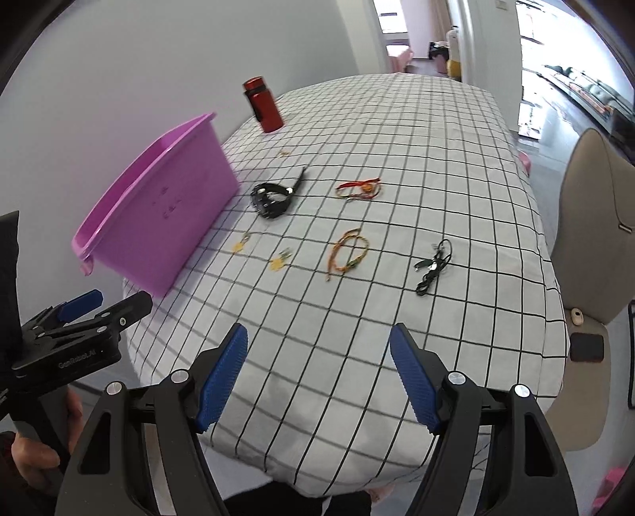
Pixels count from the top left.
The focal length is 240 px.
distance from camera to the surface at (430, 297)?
258 millimetres.
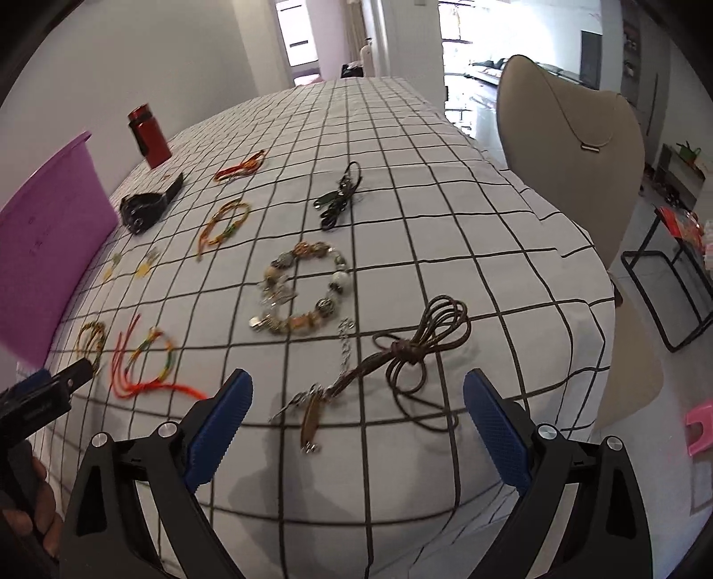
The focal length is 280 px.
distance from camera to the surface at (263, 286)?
172 millimetres.
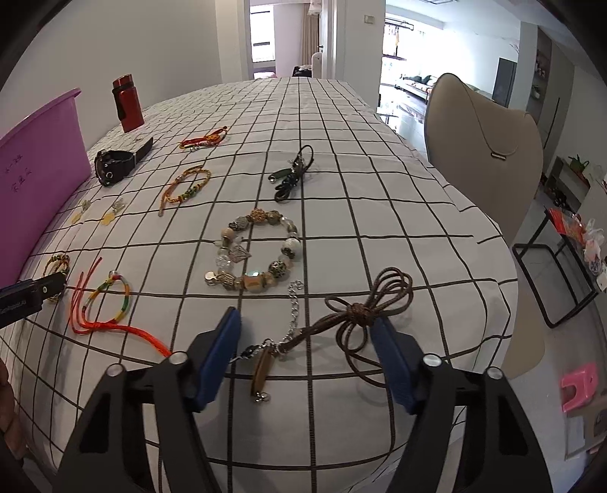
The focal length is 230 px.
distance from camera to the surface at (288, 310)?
127 millimetres.
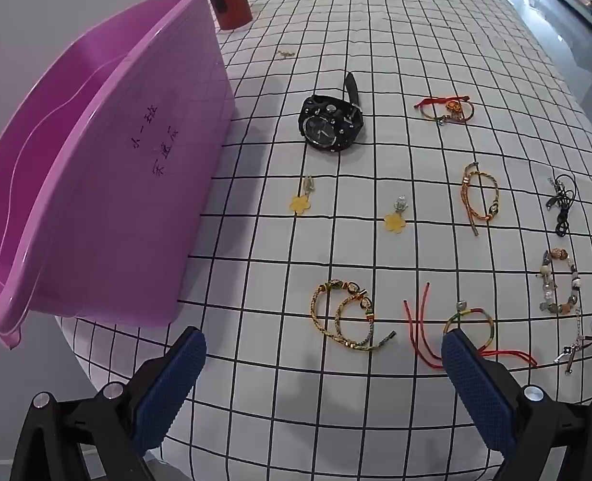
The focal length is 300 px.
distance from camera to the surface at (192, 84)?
234 millimetres.
